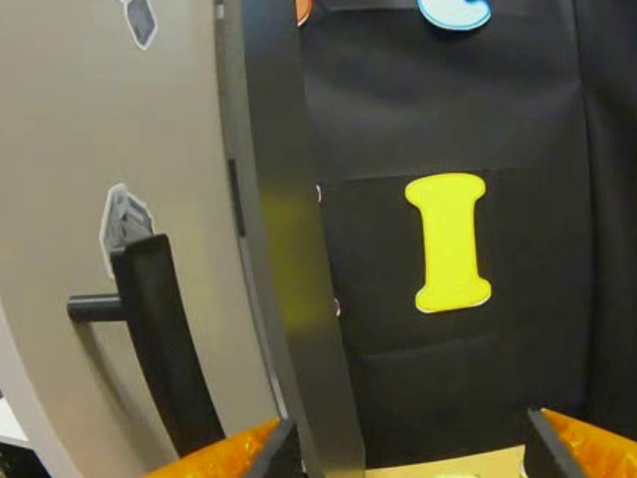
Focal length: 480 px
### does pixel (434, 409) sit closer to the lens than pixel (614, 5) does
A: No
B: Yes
A

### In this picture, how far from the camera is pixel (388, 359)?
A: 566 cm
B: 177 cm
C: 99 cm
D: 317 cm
C

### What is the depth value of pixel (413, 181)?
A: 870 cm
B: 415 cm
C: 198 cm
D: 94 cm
D

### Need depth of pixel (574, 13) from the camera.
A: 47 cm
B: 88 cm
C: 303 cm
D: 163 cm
B

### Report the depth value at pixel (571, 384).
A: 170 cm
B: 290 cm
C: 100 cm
C

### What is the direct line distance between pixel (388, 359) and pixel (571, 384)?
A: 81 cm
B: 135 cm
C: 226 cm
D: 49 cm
D

